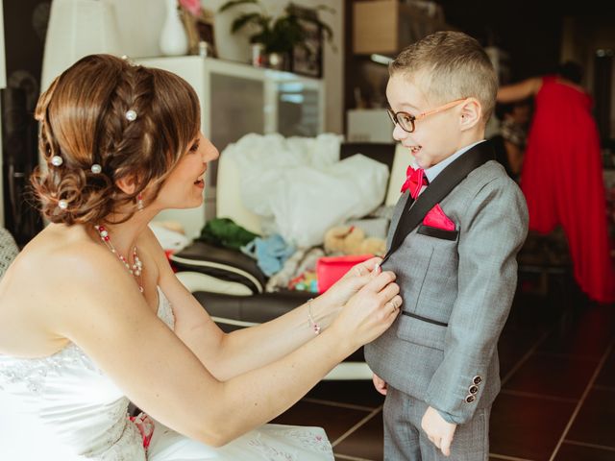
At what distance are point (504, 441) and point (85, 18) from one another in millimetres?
2342

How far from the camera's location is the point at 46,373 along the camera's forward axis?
1.21 meters

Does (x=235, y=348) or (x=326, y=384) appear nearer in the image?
(x=235, y=348)

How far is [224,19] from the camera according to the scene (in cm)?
461

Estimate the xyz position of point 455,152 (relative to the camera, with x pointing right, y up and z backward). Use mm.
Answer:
(280, 148, -1376)

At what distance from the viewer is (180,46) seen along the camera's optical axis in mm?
3785

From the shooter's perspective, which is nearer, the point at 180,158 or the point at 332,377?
the point at 180,158

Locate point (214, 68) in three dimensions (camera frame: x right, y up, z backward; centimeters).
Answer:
(-48, 84, -377)

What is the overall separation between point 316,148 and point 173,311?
2205 millimetres

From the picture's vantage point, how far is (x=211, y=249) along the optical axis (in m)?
2.98

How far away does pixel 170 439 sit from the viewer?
4.54 ft

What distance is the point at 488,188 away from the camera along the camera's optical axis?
1.28 metres

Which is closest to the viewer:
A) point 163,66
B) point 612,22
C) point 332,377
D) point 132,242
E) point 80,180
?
point 80,180

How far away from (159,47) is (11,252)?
2.44 metres

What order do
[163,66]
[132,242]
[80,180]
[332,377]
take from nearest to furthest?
[80,180], [132,242], [332,377], [163,66]

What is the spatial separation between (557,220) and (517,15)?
16.4 feet

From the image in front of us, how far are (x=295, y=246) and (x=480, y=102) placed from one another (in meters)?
1.88

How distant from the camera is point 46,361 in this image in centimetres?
121

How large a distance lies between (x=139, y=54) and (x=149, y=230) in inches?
104

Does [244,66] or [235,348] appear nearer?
[235,348]

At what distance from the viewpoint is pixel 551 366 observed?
11.1ft

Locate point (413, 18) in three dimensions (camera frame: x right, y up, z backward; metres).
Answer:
(0.96, 1.92, -6.59)

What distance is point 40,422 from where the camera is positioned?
1.23 meters
